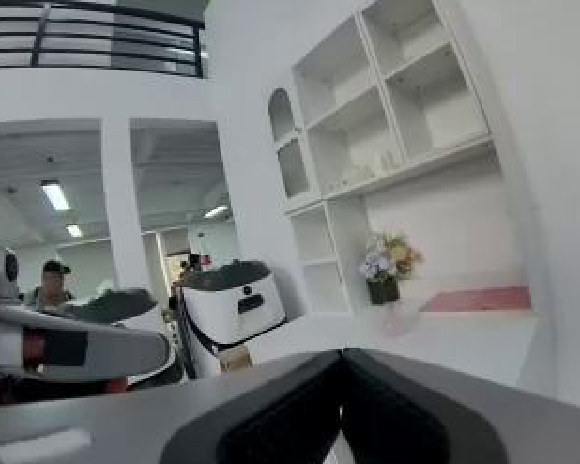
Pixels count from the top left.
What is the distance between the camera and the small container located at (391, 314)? Around 0.808 m.
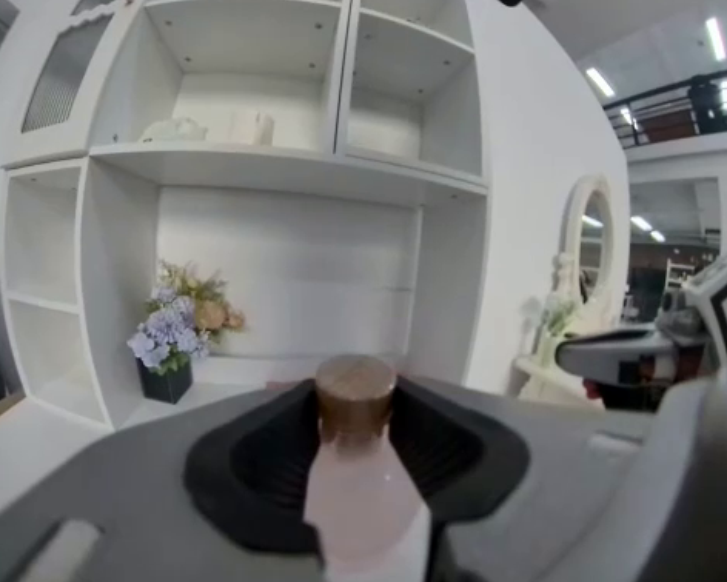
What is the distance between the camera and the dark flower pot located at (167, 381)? Around 0.383 m.
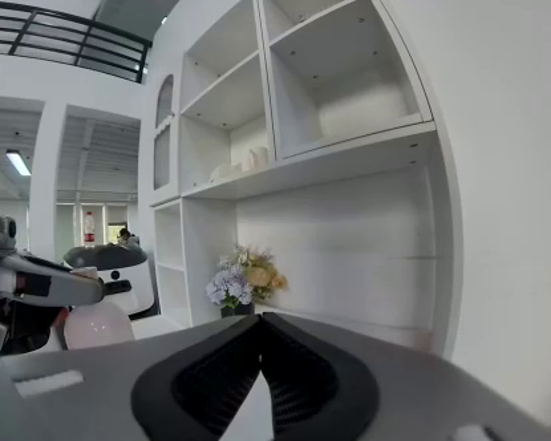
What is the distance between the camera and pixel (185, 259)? Around 0.622 m.
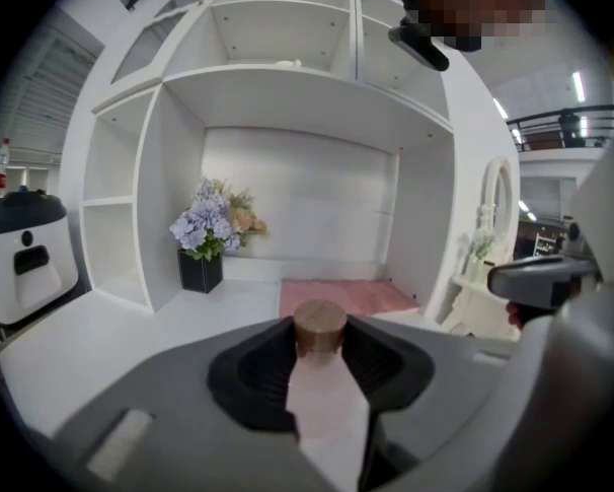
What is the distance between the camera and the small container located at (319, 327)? Around 0.087 m.
